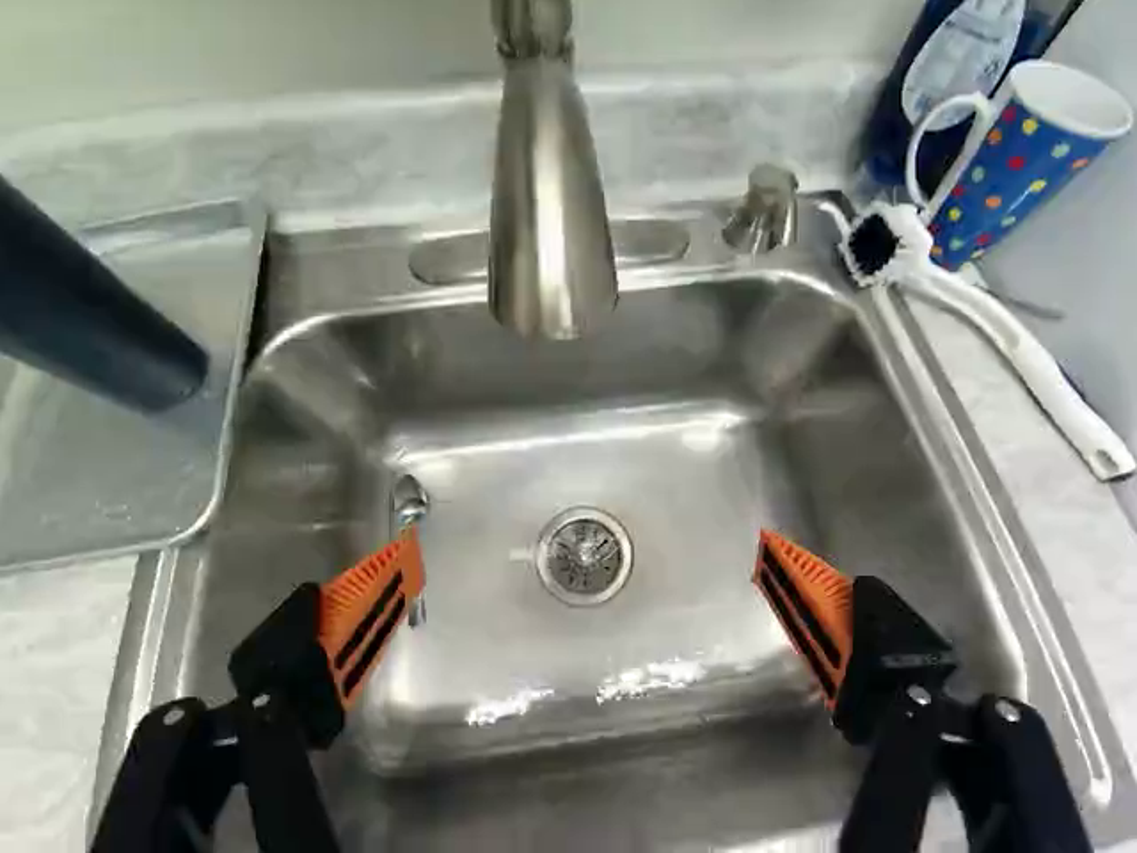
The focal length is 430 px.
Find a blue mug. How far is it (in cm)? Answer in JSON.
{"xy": [1049, 123], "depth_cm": 27.3}
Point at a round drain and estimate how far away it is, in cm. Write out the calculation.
Location: (581, 546)
Edges: (584, 507), (584, 605)
Apparent size = 605 - 507 = 98 px
True size: about 11.1 cm
Depth = focal length * true size / apparent size = 430 * 11.1 / 98 = 48.7 cm
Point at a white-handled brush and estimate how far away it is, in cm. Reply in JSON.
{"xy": [885, 249], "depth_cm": 35.8}
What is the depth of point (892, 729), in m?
0.096
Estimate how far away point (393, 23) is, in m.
0.317
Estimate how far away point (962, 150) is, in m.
0.333
